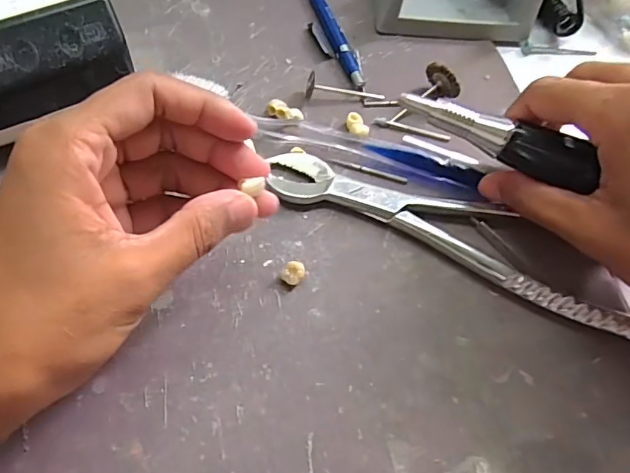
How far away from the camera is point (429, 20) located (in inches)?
12.78

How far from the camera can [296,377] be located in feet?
0.693

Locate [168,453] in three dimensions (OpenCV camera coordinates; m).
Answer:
(-0.058, 0.084, 0.190)

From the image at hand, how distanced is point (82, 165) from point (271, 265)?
10.9 cm

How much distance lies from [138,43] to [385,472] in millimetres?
273

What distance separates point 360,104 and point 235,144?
0.126m

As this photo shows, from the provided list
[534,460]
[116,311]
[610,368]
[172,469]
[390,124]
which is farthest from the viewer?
[390,124]

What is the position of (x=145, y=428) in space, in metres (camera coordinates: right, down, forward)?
(-0.069, 0.076, 0.192)

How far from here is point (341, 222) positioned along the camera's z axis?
0.250 meters

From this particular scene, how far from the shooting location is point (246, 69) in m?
0.296

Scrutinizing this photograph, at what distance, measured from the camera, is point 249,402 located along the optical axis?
8.02 inches

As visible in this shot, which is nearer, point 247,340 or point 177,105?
point 177,105

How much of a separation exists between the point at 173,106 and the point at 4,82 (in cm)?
10.6

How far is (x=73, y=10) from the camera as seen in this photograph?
0.209 m

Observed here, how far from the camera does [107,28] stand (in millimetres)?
218

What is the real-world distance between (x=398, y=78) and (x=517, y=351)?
0.554 feet

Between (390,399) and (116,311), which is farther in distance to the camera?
(390,399)

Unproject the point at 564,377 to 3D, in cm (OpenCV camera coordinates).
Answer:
(10.1, 5.7, 22.9)

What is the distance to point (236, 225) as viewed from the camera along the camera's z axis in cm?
18.6

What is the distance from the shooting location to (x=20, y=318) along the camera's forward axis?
13.5cm

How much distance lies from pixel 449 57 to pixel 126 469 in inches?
11.57

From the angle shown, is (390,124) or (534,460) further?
(390,124)

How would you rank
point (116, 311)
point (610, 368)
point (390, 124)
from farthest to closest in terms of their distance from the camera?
point (390, 124) > point (610, 368) > point (116, 311)
